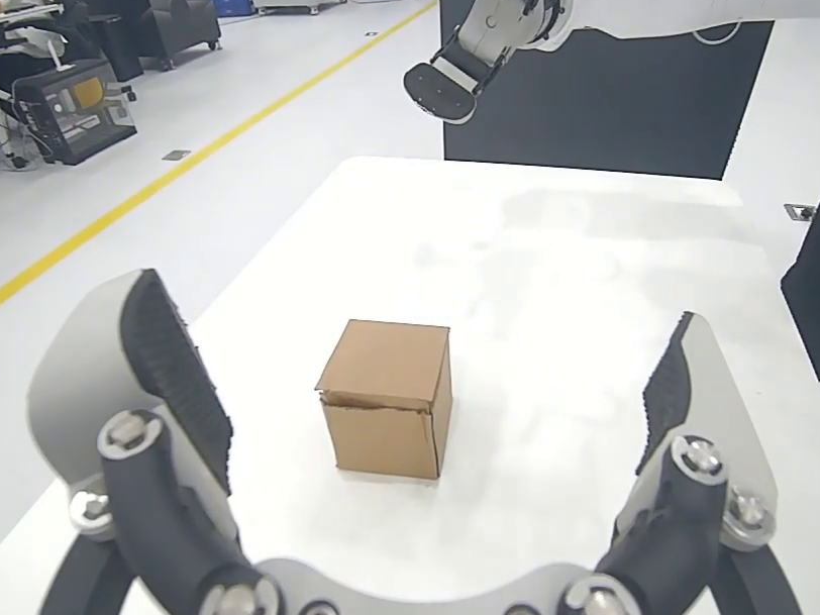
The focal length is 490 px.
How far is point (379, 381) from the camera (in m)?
0.330
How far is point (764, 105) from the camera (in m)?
2.665
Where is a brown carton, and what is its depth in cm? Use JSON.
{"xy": [384, 385], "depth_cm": 32.6}
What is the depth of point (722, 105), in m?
1.089
